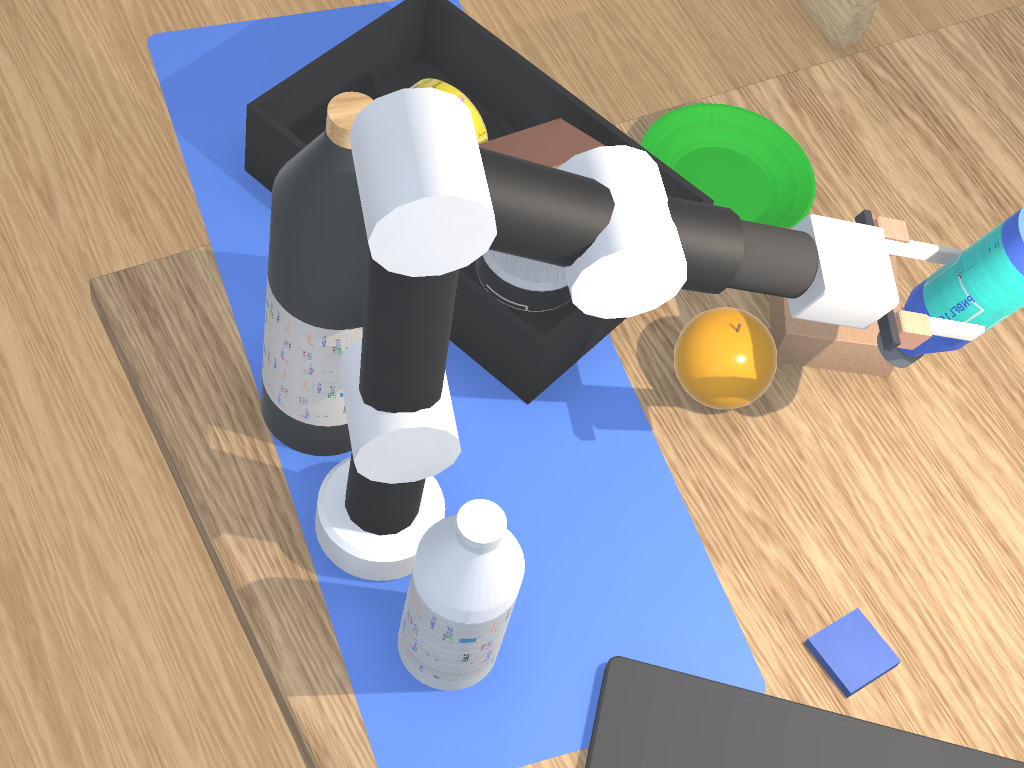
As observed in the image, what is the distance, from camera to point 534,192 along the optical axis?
2.967ft

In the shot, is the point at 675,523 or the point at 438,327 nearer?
the point at 438,327

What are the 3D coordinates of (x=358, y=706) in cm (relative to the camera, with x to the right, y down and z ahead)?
(-10.0, 21.0, 112.2)

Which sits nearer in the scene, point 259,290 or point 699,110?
point 259,290

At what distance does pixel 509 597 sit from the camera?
1.050m

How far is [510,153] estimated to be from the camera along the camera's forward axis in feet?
4.255

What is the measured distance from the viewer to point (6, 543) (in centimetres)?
191.5

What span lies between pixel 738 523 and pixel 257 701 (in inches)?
31.12

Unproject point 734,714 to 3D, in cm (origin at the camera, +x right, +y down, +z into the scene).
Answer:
(14.8, 22.0, 114.6)

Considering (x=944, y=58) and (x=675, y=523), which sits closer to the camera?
(x=675, y=523)

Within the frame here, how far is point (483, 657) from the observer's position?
110.8 cm

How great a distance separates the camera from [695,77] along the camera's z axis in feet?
8.138

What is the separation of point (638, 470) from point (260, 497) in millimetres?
274

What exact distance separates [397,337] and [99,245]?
1285 millimetres

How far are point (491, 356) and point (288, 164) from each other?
27.5 cm

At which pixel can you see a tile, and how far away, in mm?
(852, 652), 1190 mm

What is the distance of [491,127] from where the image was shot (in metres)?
1.416

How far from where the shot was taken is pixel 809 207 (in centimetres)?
139.5
